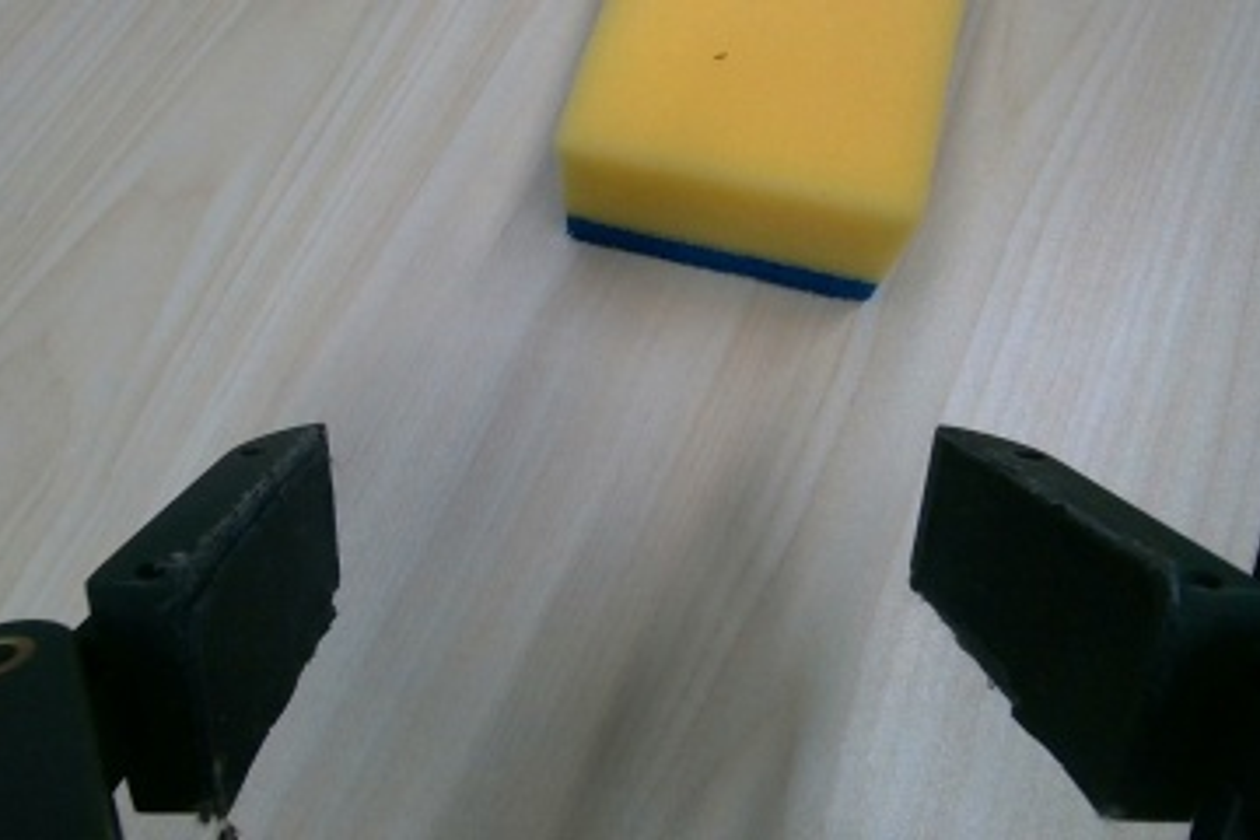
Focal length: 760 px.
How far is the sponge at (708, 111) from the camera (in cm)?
14.0
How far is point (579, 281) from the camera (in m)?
0.172
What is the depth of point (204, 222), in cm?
18.6
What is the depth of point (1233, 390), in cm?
15.2
